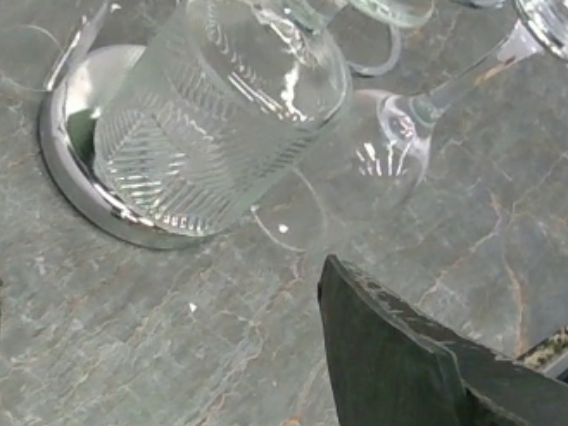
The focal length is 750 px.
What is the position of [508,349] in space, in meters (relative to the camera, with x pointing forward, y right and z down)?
(0.575, 0.159, 0.098)

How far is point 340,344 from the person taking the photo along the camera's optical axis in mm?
138

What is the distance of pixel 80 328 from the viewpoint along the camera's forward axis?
403 millimetres

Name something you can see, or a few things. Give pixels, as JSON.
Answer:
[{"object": "wine glass rack", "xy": [75, 175]}]

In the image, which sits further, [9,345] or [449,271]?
[449,271]

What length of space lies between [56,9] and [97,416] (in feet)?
0.919

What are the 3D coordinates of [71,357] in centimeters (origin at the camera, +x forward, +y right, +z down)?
(39.2, -11.4, 7.8)

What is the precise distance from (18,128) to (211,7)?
24.4cm

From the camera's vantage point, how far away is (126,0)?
0.541 meters

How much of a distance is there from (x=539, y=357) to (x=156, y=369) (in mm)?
315

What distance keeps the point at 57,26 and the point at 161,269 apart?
0.187 metres

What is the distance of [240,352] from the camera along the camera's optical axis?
0.451 metres

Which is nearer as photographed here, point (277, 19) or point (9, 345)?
point (277, 19)

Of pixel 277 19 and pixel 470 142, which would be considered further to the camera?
pixel 470 142

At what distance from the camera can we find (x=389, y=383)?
0.363 feet

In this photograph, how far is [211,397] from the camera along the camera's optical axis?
0.427m

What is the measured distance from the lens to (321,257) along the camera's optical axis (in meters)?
0.523

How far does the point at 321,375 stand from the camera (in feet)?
1.561
